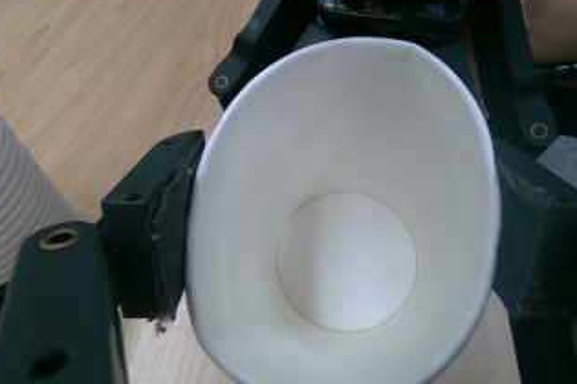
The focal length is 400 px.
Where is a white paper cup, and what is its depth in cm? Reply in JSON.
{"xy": [345, 225], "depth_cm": 12.2}
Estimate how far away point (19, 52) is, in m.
0.34
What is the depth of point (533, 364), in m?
0.20
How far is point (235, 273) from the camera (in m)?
0.10
